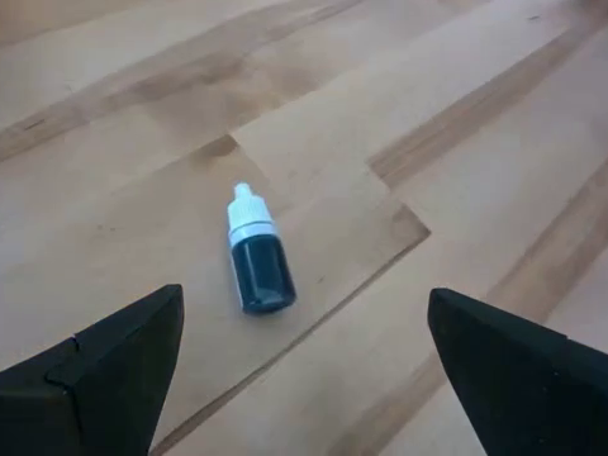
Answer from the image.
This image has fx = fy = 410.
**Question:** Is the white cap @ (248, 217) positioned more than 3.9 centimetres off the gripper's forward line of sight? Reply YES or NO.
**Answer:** NO

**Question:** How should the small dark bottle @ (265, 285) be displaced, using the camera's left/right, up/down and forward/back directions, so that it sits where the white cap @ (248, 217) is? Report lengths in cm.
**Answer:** left by 0.6, then up by 2.3, then forward by 1.0

